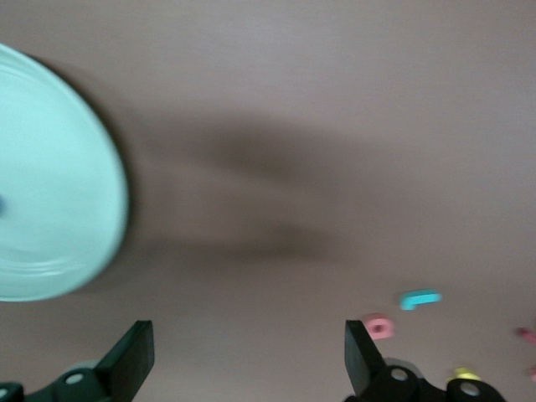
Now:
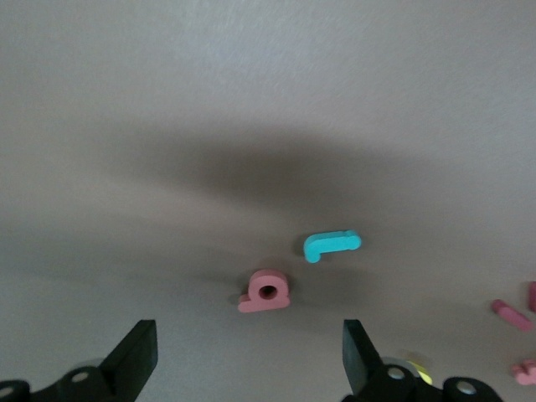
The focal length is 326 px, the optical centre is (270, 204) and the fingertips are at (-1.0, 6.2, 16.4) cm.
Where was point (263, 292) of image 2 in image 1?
[375, 328]
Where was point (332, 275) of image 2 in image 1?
[420, 317]
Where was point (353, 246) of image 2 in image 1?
[436, 299]
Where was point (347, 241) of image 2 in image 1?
[433, 297]
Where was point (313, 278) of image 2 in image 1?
[409, 319]
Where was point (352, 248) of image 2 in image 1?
[436, 300]
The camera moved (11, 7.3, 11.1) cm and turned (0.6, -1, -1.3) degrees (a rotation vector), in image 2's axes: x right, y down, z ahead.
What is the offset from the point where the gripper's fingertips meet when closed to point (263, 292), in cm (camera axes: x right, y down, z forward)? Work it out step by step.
Same point in image 1: (375, 328)
Lens distortion: small
With the camera's turn undone = (375, 328) rotated by (-0.6, 1, 1.3) degrees = (379, 335)
Disparity in x = 379 - 263 = 116 px
Pixels from centre = 379 - 270 = 109 px
Depth = (focal length * move right - pixels from centre * move ahead) / disparity = (326 * 11 - 109 * 11.1) / 116 = (3586 - 1209.9) / 116 = 2376.1 / 116 = 20.5 cm
Right of the camera = (x - centre x) * depth / focal length = (263 - 270) * 20.5 / 326 = -0.4 cm
Down from the camera = (y - centre y) * depth / focal length = (292 - 204) * 20.5 / 326 = 5.5 cm
Offset = (right, down, depth) - fingertips = (-0.4, 5.5, 20.5) - (-1.0, 6.2, 16.4) = (0.6, -0.7, 4.1) cm
Between the fingers? no
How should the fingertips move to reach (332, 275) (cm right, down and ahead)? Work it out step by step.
Same point in image 1: (420, 317)
Lens distortion: small
With the camera's turn undone = (420, 317) rotated by (-0.6, 1, 1.3) degrees = (425, 325)
Disparity in x = 425 - 332 = 93 px
Pixels from centre = 425 - 270 = 155 px
Depth = (focal length * move right - pixels from centre * move ahead) / disparity = (326 * 11 - 155 * 11.1) / 93 = (3586 - 1720.5) / 93 = 1865.5 / 93 = 20.1 cm
Right of the camera = (x - centre x) * depth / focal length = (332 - 270) * 20.1 / 326 = 3.8 cm
Down from the camera = (y - centre y) * depth / focal length = (275 - 204) * 20.1 / 326 = 4.4 cm
Offset = (right, down, depth) - fingertips = (3.8, 4.4, 20.1) - (-1.0, 6.2, 16.4) = (4.8, -1.8, 3.7) cm
Between the fingers? no
